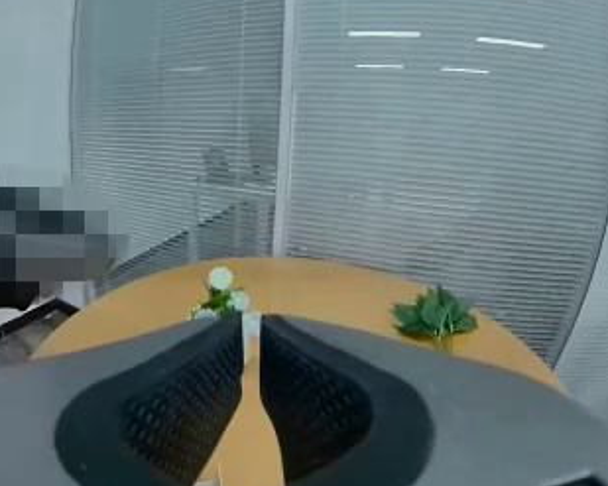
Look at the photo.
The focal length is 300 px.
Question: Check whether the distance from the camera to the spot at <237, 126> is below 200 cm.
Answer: Yes

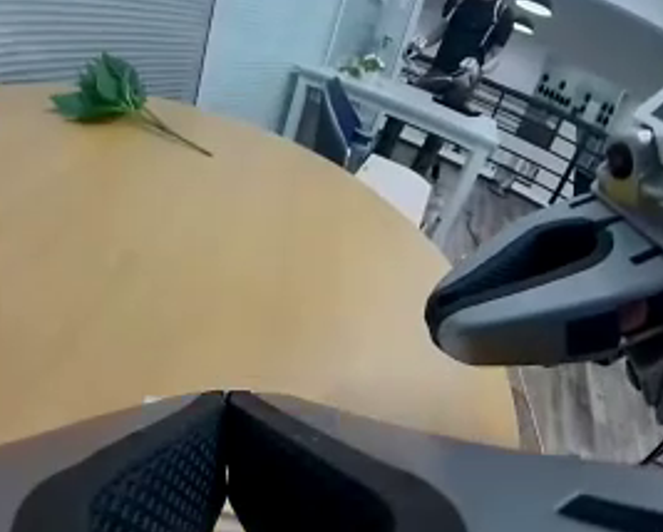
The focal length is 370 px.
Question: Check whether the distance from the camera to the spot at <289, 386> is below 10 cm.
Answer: No

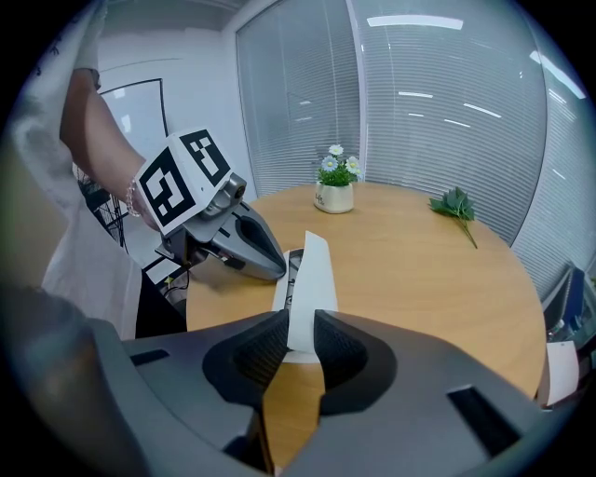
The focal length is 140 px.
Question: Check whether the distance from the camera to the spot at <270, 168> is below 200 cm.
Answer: Yes

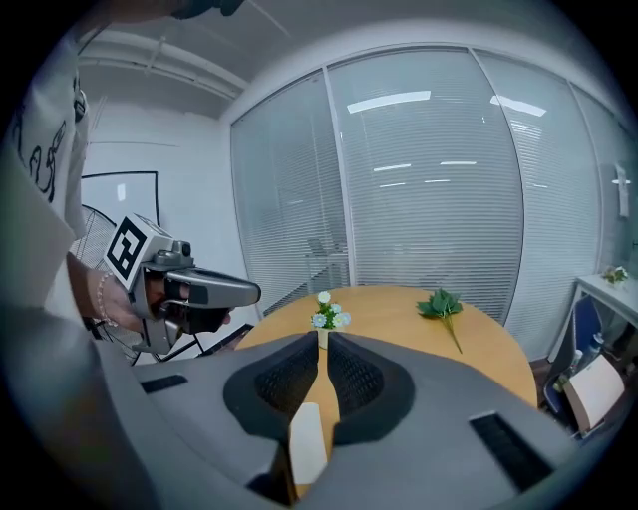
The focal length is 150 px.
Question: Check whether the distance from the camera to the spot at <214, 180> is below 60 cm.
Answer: No

